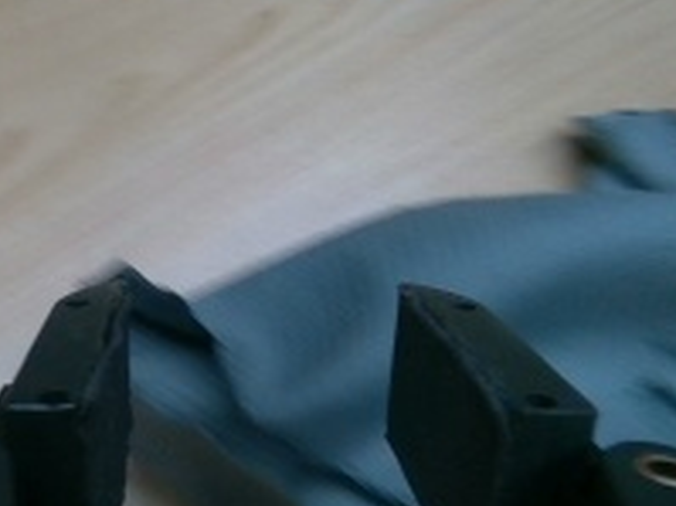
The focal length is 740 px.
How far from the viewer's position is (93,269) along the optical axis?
0.169 meters

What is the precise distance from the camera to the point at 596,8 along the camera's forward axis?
0.825 ft

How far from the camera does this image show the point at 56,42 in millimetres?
208

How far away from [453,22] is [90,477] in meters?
0.200

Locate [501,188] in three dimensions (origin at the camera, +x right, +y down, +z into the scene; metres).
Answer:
(0.041, -0.016, 0.205)

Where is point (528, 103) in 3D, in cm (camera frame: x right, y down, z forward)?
(5.1, -4.1, 22.4)

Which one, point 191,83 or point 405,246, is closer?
point 405,246

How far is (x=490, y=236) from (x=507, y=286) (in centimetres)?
1.2

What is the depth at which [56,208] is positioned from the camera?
0.177m

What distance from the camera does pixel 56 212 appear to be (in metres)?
0.177

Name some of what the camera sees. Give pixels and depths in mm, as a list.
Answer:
- cloth (660, 286): 174 mm

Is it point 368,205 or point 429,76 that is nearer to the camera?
point 368,205

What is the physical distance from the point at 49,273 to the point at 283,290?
0.189 ft

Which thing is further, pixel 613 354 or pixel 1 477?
pixel 613 354

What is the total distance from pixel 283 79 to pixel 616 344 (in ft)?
0.361

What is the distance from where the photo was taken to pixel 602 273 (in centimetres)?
17.1

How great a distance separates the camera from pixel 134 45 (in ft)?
0.696

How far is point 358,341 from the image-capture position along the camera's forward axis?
15.1cm
